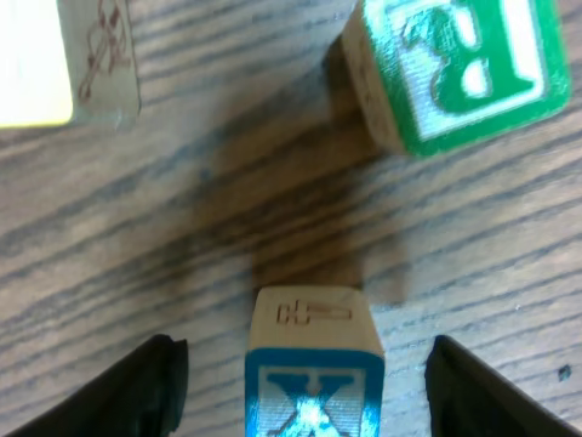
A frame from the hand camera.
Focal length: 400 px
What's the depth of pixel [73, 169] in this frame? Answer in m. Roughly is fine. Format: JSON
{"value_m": 0.10}

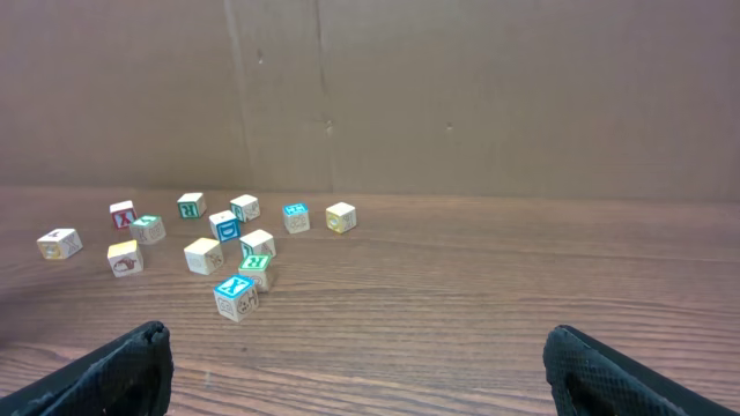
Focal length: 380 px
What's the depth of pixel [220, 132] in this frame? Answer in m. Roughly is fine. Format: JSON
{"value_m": 0.65}

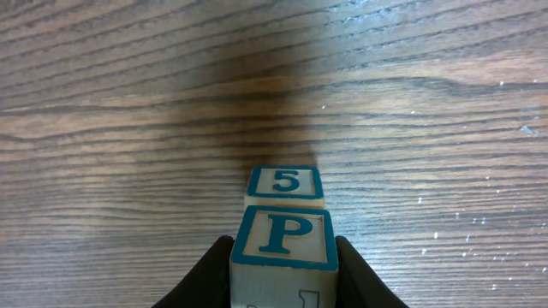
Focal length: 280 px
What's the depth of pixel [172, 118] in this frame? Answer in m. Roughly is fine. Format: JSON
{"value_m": 0.12}

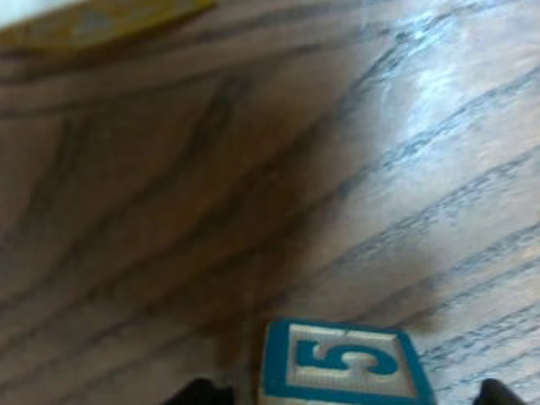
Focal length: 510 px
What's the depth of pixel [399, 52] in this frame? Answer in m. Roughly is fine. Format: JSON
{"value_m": 0.10}

